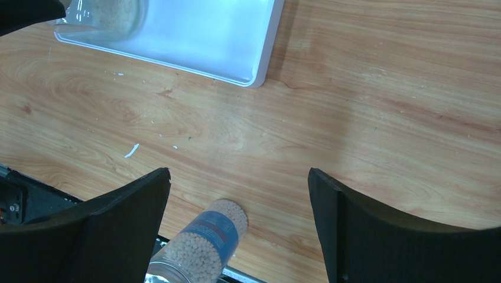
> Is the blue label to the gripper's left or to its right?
left
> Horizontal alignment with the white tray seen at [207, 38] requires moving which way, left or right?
left
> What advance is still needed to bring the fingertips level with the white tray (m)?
0.20
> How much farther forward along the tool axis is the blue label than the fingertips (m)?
0.02
